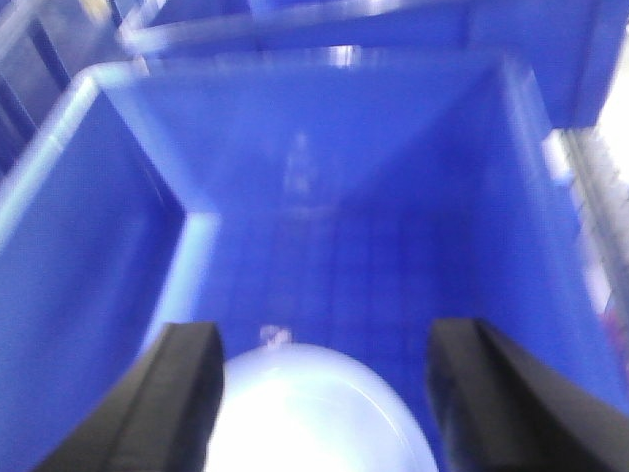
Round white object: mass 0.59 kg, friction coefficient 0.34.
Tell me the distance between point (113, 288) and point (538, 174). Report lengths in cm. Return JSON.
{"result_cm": 34.9}

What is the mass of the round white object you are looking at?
0.59 kg

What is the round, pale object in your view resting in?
The round, pale object is in a blue bin.

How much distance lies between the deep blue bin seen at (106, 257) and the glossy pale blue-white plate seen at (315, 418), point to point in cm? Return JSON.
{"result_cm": 22.2}

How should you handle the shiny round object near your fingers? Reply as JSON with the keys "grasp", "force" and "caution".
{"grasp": "pinch the rim", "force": "gentle but firm", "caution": "the smooth surface may slip and it could be breakable, so lift slowly and avoid knocking the walls"}

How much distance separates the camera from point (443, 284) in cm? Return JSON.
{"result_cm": 46.3}

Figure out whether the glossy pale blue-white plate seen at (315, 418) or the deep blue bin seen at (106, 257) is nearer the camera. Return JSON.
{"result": "glossy pale blue-white plate"}

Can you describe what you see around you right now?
I'm looking down into a deep blue bin with a glossy, round white object like a plate near the bottom of the view. My two dark gripper fingers come in from the lower left and lower right. Beyond the bin there are more blue surfaces and some blurry things I can't make out.

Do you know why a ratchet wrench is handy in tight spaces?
It can turn a fastener with short back-and-forth strokes without being lifted off and repositioned each time.

